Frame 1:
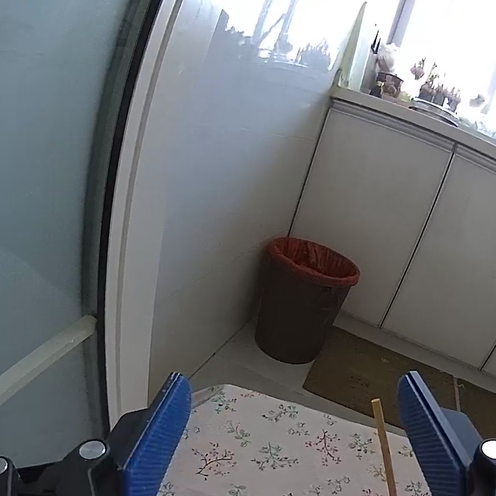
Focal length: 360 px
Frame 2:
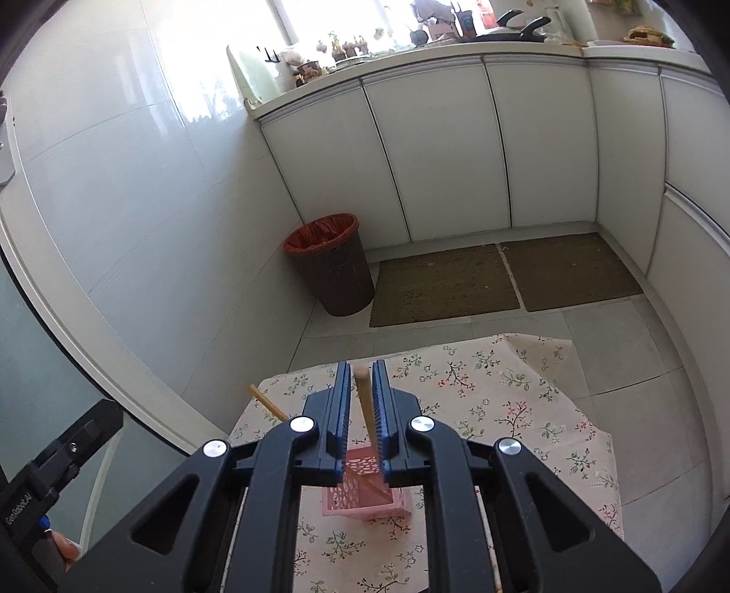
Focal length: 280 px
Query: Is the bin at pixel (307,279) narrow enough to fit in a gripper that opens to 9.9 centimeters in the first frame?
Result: no
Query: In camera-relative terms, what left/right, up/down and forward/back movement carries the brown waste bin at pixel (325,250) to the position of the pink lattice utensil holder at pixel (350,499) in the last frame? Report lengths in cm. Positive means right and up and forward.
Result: +9.2, -36.2, -56.9
